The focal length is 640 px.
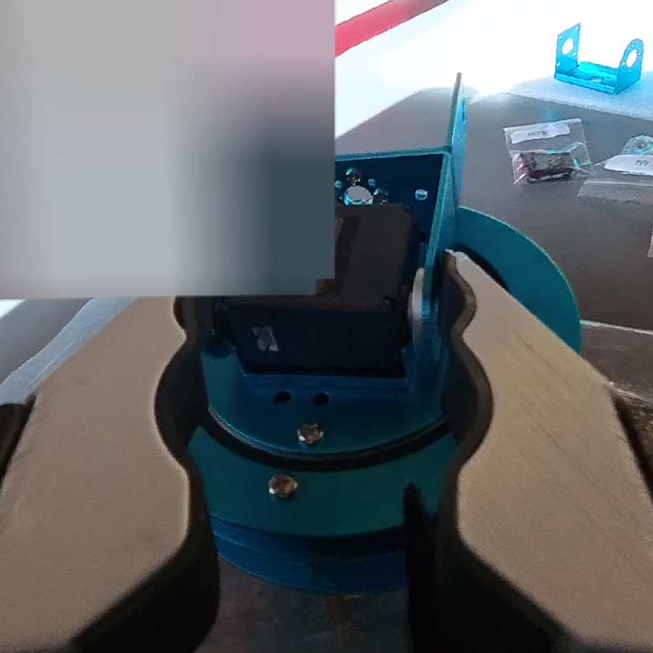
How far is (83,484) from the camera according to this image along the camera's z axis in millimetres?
79

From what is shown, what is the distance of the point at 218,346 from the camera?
0.163 metres

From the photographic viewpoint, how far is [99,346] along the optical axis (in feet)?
0.340

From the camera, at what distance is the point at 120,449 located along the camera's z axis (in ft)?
0.276

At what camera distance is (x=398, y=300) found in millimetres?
140

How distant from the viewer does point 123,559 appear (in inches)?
2.76

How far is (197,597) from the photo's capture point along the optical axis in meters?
0.074

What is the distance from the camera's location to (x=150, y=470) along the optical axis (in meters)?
0.081

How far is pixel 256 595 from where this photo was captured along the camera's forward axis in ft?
0.663
